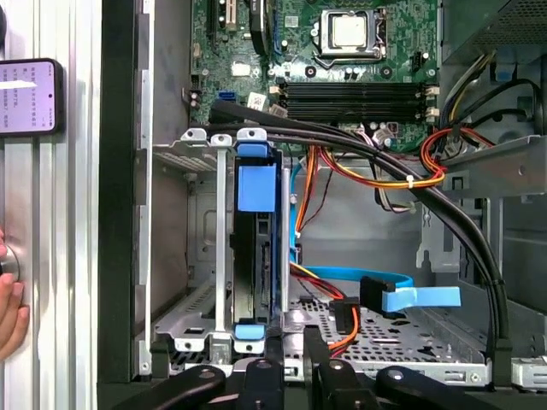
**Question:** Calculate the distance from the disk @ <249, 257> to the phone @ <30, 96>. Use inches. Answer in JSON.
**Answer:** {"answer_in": 12.5}

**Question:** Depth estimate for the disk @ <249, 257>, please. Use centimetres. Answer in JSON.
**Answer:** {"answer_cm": 19.8}

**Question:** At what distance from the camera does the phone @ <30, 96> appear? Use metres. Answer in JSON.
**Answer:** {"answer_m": 0.348}

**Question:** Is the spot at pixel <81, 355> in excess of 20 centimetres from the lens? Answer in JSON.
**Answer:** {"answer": true}

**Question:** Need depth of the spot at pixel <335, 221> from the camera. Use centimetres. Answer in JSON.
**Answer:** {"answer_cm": 34.9}

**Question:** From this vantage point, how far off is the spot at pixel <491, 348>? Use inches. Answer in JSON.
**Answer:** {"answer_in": 7.4}

